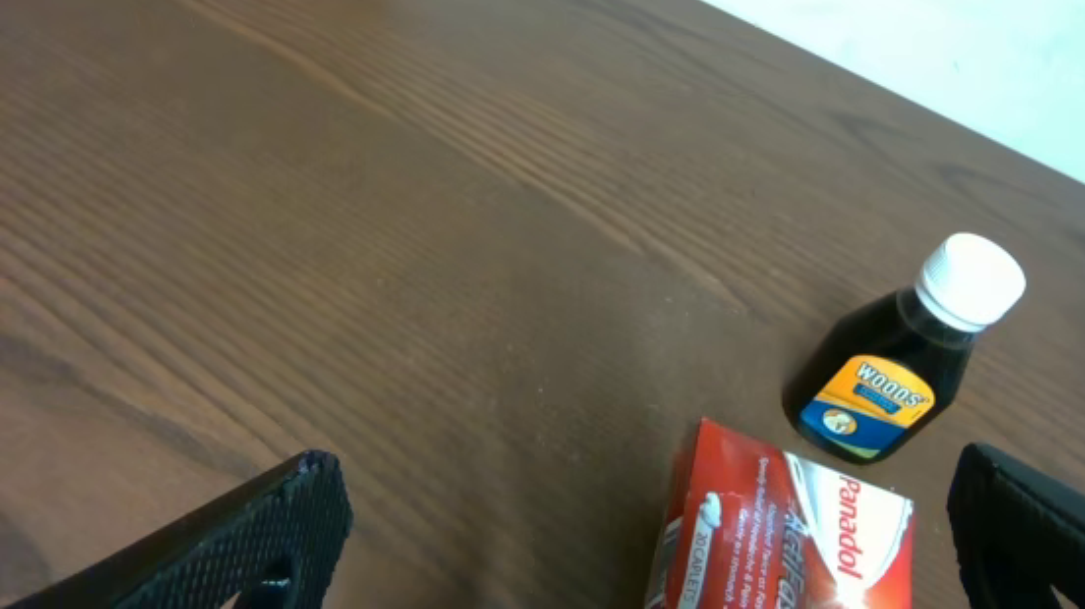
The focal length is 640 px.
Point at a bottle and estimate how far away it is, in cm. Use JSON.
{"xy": [875, 384], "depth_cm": 24.7}
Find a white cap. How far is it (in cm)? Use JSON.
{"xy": [971, 283], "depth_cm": 21.3}
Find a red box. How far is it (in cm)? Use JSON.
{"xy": [789, 537], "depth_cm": 21.4}
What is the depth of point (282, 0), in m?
0.416
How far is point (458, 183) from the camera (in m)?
0.341
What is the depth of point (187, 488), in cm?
20.7
